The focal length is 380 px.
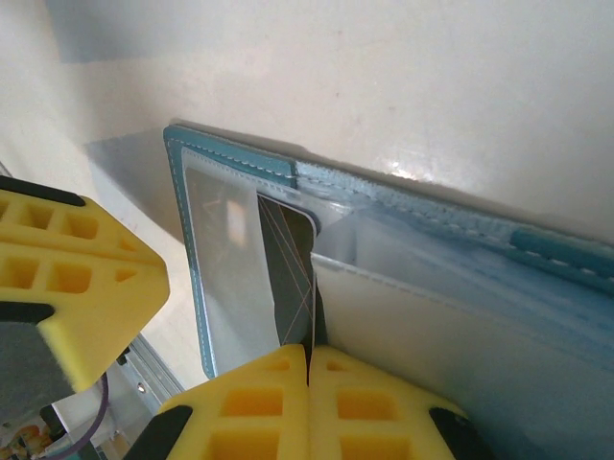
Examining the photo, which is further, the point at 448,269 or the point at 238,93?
the point at 238,93

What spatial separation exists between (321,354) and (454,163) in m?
0.050

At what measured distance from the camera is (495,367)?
0.060m

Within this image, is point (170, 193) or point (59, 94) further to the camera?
point (59, 94)

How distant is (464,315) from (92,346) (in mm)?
97

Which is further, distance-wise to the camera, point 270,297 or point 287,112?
point 270,297

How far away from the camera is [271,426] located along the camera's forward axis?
0.191 ft

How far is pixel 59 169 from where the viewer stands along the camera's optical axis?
250 millimetres

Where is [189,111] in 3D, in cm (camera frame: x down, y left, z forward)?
(-3.3, 3.2, 10.5)

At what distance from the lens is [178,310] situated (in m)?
0.183

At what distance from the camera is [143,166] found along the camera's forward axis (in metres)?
0.143

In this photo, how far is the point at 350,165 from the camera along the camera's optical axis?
0.235ft

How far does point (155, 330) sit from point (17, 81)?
7.09 inches

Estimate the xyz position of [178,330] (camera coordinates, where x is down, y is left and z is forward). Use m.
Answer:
(0.052, 0.066, 0.196)

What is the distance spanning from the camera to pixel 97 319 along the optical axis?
0.102m

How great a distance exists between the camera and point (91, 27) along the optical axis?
129mm

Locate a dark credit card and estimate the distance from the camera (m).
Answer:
(288, 264), 0.092 m

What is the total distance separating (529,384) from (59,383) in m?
0.114
